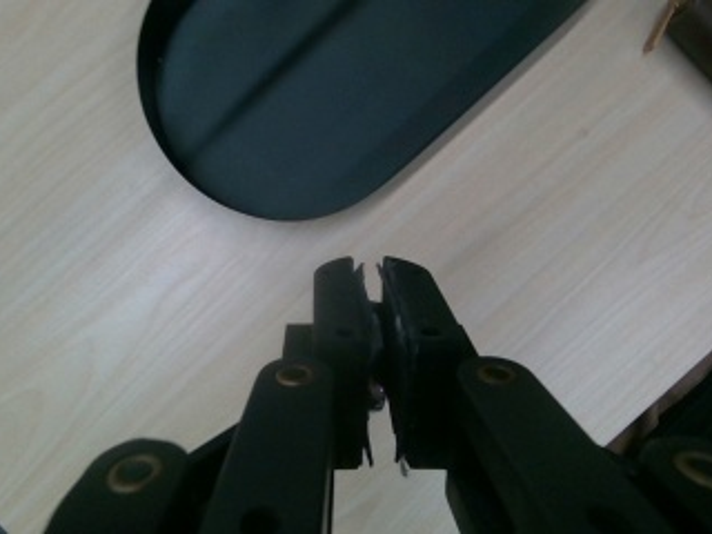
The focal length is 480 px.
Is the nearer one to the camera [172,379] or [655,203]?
[172,379]

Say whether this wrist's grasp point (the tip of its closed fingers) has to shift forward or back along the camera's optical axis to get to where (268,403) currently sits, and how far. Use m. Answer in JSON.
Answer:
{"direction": "back", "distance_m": 0.047}

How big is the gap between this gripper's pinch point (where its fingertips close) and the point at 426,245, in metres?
0.17

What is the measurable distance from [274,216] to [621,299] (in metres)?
0.21

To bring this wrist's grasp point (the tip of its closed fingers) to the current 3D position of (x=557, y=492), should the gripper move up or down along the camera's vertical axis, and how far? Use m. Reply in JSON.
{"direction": "down", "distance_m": 0.017}

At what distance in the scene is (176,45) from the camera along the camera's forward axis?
0.851 ft

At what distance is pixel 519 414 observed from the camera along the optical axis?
65 millimetres

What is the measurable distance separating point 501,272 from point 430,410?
21.9 centimetres

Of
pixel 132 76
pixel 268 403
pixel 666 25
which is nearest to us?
pixel 268 403

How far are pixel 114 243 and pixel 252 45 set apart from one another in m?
0.14

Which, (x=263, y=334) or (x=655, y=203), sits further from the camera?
(x=655, y=203)

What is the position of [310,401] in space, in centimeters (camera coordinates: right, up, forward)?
(-0.6, -1.9, 6.7)

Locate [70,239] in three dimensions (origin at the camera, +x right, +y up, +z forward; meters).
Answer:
(-0.162, 0.016, 0.260)

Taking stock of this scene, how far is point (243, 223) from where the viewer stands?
0.886 ft

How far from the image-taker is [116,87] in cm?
25.9

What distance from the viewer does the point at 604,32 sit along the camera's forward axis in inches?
11.32

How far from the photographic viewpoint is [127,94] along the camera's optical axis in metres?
0.26

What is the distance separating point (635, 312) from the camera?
298 millimetres

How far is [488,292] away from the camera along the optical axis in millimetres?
287

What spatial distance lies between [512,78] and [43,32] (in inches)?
10.48

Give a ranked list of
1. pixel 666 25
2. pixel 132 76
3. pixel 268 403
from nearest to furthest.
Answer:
pixel 268 403, pixel 132 76, pixel 666 25

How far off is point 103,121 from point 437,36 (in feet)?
0.64

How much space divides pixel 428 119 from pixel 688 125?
0.15 m

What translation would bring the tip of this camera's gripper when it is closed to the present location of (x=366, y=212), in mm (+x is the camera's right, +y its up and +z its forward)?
(3, 38, 164)

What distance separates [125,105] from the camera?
260mm

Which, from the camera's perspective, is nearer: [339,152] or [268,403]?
[268,403]

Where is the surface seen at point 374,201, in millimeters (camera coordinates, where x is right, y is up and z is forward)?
(10, 38, 278)
